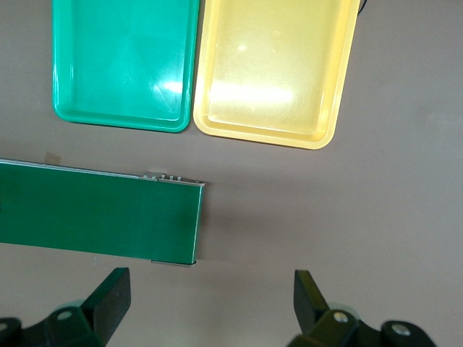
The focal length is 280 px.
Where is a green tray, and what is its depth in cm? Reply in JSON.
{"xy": [124, 53], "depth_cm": 52.0}
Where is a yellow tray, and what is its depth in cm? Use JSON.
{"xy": [273, 56], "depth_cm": 52.3}
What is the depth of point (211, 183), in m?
0.56
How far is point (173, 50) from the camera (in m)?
0.52
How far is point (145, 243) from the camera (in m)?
0.51
